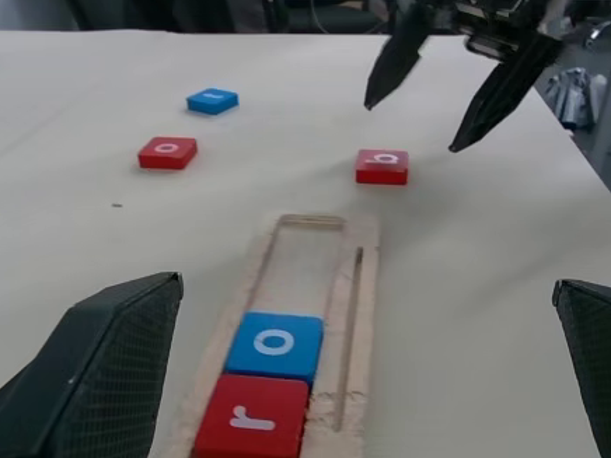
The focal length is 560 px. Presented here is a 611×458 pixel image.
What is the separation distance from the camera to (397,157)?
32.8 cm

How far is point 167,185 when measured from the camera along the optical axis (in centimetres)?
33.1

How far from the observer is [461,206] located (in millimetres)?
295

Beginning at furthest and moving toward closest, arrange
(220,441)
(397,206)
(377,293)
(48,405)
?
(397,206) → (377,293) → (220,441) → (48,405)

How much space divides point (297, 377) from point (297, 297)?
0.165 feet

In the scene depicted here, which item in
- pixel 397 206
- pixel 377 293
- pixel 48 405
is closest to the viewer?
pixel 48 405

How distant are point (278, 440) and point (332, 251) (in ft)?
0.374

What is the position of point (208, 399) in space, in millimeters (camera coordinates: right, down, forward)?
(-31, 54, 172)

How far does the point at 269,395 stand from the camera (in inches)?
6.59

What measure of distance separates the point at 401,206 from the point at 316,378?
5.64 inches

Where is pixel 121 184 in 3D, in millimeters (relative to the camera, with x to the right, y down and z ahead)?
(-109, -26, 335)

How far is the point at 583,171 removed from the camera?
0.308 meters

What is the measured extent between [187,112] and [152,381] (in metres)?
0.388

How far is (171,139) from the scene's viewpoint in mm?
375

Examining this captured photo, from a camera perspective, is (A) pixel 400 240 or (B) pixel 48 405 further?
(A) pixel 400 240

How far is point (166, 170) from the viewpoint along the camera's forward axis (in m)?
0.352

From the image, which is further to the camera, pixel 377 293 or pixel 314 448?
pixel 377 293

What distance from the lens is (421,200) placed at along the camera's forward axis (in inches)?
11.92

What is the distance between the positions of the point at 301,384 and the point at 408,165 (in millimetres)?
193

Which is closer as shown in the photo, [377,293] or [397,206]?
[377,293]

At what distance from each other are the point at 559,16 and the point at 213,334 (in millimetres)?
235

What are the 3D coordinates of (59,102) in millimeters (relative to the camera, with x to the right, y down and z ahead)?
(-207, -106, 480)

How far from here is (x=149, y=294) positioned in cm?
8.7
